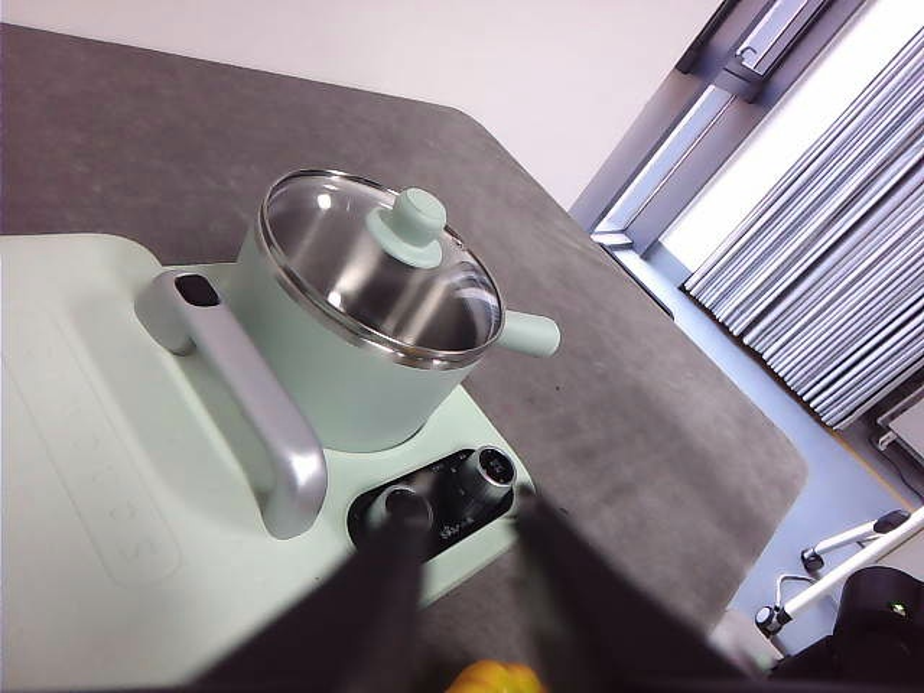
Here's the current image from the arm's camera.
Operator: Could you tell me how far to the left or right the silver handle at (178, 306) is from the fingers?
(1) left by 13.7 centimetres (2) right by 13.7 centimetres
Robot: 1
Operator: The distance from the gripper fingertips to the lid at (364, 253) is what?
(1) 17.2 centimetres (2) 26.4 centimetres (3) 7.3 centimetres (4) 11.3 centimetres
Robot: 2
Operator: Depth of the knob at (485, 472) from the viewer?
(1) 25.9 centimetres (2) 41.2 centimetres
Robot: 2
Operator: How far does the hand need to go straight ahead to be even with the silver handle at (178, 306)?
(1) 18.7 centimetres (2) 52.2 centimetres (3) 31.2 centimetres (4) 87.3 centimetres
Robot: 1
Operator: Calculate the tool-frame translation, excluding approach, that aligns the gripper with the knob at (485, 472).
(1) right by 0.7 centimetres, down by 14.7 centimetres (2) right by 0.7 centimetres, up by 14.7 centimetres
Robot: 1
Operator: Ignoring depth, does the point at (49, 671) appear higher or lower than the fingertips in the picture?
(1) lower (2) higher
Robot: 1
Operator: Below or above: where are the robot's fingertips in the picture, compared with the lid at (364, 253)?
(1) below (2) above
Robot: 1
